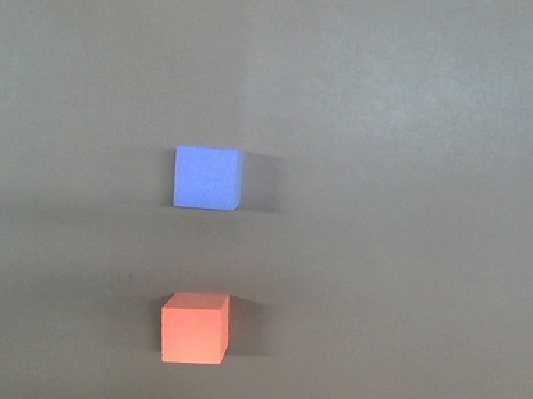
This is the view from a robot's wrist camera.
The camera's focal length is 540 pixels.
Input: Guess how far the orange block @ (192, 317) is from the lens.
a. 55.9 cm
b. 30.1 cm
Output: a
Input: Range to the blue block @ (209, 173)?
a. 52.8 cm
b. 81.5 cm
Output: a
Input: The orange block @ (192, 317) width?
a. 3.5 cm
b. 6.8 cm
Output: b
